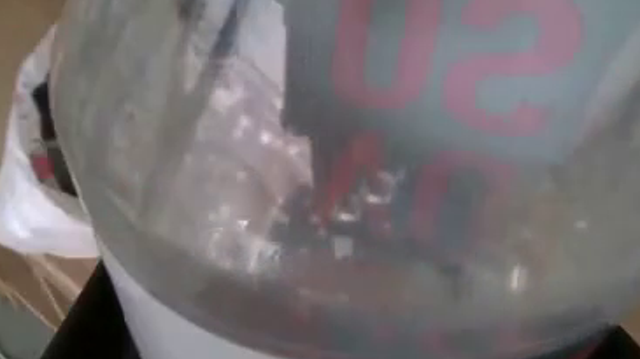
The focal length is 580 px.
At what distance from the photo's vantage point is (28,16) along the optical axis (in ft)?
2.52

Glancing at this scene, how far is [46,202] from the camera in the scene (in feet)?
1.70

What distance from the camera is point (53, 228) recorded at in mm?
525

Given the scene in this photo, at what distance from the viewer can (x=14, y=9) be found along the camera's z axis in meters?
0.78

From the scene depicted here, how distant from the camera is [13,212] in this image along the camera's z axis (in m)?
0.52

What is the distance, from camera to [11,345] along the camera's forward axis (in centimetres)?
109.7

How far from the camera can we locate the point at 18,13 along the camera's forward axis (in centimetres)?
77.2

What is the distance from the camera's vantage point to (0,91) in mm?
680

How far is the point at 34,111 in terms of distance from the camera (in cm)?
55.6
